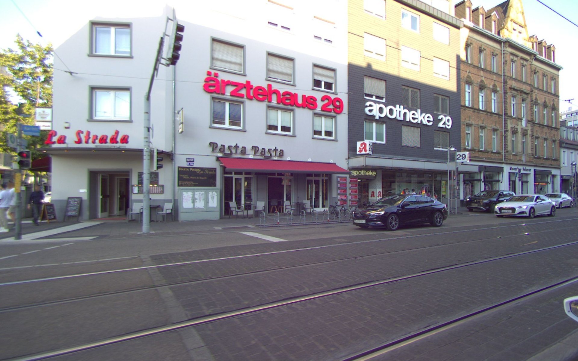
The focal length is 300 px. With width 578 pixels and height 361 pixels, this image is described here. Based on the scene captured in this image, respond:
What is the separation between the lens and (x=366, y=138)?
70.8 ft

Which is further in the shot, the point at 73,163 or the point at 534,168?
the point at 534,168

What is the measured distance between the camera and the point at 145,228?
36.7ft

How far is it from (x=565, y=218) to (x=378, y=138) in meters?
11.4

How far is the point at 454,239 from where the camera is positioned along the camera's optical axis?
8463 mm

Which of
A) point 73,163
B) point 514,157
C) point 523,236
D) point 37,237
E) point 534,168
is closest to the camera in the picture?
point 523,236

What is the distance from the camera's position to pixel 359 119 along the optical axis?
68.9 ft

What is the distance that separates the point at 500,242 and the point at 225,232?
8529 mm

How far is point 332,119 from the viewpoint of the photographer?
66.7 feet

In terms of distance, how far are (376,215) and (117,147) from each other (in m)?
11.3

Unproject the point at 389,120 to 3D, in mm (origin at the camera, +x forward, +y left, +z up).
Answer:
(22471, -7426, 4565)

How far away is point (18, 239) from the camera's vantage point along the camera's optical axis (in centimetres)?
924

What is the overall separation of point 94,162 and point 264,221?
872 centimetres

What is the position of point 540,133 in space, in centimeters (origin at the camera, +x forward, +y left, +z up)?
(3548, -2988, 565)

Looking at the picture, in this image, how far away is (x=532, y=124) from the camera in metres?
34.4

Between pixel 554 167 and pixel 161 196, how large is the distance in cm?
4578

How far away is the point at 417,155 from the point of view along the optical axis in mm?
24220

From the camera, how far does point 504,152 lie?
101ft

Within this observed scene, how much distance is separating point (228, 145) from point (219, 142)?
0.55 m

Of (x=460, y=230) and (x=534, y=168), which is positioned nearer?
(x=460, y=230)

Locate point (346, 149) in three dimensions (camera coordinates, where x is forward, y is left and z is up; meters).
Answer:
(20.57, -3.87, 2.18)

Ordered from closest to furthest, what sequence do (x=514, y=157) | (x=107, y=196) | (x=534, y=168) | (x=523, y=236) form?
(x=523, y=236) < (x=107, y=196) < (x=514, y=157) < (x=534, y=168)
